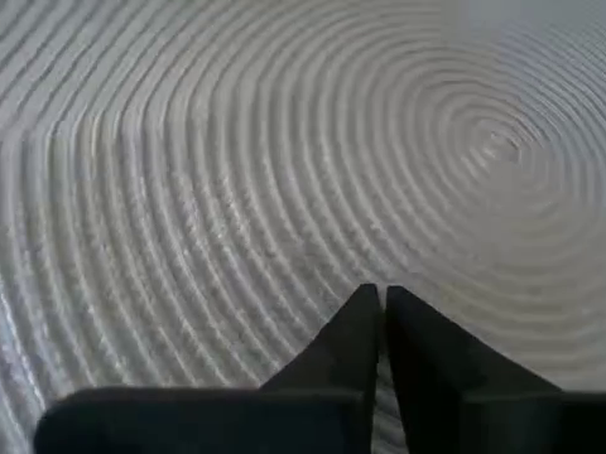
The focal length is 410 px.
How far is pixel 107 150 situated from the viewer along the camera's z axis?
0.11 m

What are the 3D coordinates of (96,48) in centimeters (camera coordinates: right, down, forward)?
(-5.8, -5.1, 12.2)

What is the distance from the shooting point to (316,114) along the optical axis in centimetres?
13.2

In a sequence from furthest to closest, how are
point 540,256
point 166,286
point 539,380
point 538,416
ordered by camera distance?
point 540,256
point 166,286
point 539,380
point 538,416

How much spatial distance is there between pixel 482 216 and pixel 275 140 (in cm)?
7.0

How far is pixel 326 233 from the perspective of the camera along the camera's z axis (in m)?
0.12

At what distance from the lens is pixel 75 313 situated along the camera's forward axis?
0.09 m

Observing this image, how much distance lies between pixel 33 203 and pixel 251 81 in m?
0.07

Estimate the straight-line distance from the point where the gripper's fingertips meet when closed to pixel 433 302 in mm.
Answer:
16

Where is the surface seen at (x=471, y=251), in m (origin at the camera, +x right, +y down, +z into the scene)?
(0.052, 0.008, 0.121)

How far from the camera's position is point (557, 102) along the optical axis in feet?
0.51

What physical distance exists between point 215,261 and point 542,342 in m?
0.10

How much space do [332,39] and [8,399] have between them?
0.14 meters

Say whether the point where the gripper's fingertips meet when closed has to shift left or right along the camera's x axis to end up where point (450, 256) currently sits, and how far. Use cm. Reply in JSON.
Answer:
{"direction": "right", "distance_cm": 2.3}

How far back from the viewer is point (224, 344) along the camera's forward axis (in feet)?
0.32

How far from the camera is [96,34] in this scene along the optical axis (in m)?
0.12

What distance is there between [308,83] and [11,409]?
114 millimetres

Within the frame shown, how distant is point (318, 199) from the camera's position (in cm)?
12.0

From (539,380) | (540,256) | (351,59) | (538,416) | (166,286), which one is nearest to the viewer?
(538,416)

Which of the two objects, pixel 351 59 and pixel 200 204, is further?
pixel 351 59

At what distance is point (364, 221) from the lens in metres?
0.12

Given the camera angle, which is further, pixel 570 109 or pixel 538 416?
pixel 570 109

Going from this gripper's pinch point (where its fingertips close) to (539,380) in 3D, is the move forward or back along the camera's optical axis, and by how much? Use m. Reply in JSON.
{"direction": "back", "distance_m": 0.051}

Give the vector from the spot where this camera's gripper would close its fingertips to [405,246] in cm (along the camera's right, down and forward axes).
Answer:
(0.9, -1.4, 1.0)

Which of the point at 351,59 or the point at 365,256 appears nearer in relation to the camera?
the point at 365,256

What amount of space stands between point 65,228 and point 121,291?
20 millimetres

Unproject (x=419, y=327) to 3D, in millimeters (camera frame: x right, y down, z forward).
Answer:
(22, 19, 76)
